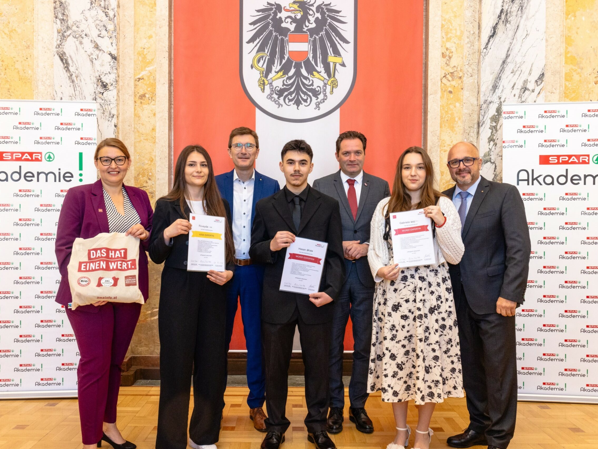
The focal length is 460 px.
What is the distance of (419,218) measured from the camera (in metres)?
2.68

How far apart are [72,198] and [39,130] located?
1.62 m

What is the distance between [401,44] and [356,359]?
3.06m

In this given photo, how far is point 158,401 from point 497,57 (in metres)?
4.34

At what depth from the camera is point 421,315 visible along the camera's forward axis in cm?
267

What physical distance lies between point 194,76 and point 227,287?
254 centimetres

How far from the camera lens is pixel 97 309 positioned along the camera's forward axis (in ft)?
8.48

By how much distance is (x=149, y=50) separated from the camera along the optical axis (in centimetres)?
447

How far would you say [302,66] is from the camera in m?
4.52

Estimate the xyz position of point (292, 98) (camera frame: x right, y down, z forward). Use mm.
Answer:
(-58, -1234, 4538)

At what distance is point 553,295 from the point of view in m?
3.95

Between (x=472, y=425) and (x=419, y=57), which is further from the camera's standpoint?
(x=419, y=57)

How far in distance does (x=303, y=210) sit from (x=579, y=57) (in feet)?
11.1

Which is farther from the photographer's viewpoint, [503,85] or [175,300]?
[503,85]

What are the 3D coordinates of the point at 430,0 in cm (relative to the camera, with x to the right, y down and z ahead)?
(127, -217, 448)

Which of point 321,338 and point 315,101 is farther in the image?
point 315,101

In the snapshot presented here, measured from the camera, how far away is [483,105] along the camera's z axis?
438 cm

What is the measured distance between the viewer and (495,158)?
4.31 m

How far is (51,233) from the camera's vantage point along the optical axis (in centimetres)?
391

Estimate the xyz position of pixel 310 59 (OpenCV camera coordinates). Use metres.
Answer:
(0.11, -1.61, 4.53)

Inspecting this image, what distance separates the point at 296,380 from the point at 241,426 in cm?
118
